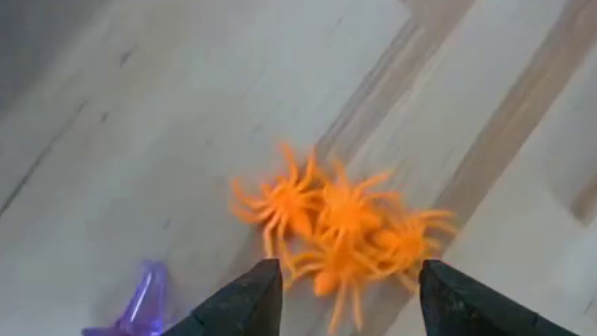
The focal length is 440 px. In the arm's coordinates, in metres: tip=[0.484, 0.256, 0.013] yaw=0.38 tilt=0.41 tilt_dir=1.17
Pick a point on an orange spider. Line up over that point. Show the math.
Orange spider: at (279, 211)
Spot straight below the gripper: (338, 272)
Gap right in the picture ≈ -0.017 m
Gap up in the picture ≈ 0.017 m
Picture right, in the arm's axes = (cos(yaw), sin(yaw)) = (cos(0.38), sin(0.38)) = (0.929, 0.371)
Picture up, in the arm's axes = (-sin(yaw), cos(yaw)) = (-0.371, 0.929)
Move = gap right * picture right + gap up * picture up = -0.017 * (0.929, 0.371) + 0.017 * (-0.371, 0.929) = (-0.022, 0.009) m
Goal = tip + move = (0.484, 0.256) + (-0.022, 0.009) = (0.462, 0.265) m
Length of the move = sqrt((-0.022)^2 + 0.009^2) = 0.024 m
Already lined up (within 0.02 m)? 0.024 >= 0.02, so no
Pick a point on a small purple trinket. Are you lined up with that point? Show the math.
Small purple trinket: at (144, 323)
Spot straight below the gripper: (338, 272)
Gap right in the picture ≈ -0.051 m
Gap up in the picture ≈ -0.010 m
Picture right, in the arm's axes = (cos(yaw), sin(yaw)) = (cos(0.38), sin(0.38)) = (0.929, 0.371)
Picture up, in the arm's axes = (-sin(yaw), cos(yaw)) = (-0.371, 0.929)
Move = gap right * picture right + gap up * picture up = -0.051 * (0.929, 0.371) + (-0.010) * (-0.371, 0.929) = (-0.044, -0.028) m
Goal = tip + move = (0.484, 0.256) + (-0.044, -0.028) = (0.440, 0.228) m
Length of the move = sqrt((-0.044)^2 + (-0.028)^2) = 0.052 m
Lined up (within 0.02 m)? 0.052 >= 0.02, so no
